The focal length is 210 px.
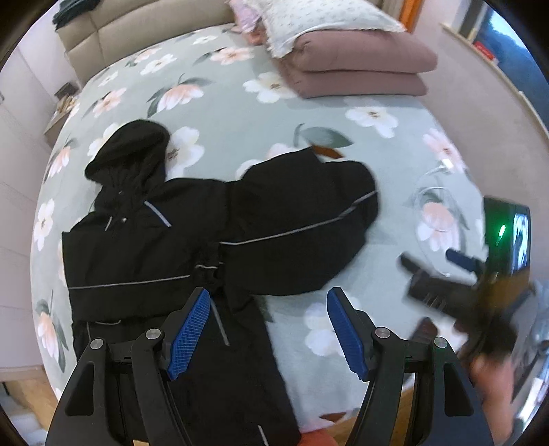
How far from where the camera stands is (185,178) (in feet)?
1.416

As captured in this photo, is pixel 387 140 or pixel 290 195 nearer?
pixel 290 195

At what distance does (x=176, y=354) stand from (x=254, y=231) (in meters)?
0.319

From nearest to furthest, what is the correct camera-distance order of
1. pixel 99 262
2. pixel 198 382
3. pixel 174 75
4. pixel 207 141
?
pixel 198 382
pixel 99 262
pixel 207 141
pixel 174 75

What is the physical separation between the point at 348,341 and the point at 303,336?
0.322 m

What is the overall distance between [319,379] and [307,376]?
0.026 meters

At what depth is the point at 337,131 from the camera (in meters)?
0.528

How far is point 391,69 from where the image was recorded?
1.647ft

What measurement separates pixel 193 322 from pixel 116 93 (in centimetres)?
112.4

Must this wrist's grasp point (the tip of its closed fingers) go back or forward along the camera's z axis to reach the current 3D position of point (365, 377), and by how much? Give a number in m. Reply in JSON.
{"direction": "back", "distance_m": 0.072}

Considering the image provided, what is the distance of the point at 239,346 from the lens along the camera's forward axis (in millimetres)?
331

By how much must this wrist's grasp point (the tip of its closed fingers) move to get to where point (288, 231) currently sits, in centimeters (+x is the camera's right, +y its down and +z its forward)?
(2.7, -3.9, 20.6)

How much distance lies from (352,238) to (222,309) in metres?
0.253

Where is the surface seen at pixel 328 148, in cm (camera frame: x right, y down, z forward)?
(14.6, -22.1, 50.5)

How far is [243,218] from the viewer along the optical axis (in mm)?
401

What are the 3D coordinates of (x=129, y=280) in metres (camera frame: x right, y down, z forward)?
(-0.295, 0.098, 0.363)

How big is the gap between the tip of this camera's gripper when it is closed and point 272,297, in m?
0.269

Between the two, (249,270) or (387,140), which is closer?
(249,270)

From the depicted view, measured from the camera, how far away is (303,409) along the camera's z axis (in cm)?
31.1

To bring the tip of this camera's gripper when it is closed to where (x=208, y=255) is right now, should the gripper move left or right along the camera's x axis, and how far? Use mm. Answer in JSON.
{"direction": "left", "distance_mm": 118}

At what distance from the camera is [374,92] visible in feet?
1.923

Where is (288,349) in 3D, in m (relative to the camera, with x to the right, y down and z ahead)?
(0.030, 0.216, 0.354)

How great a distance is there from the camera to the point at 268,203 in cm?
35.9

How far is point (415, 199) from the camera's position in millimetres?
463

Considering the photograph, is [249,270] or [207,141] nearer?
[249,270]

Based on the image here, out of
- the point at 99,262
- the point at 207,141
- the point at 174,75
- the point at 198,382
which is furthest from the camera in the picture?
the point at 174,75

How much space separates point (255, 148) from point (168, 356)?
506 millimetres
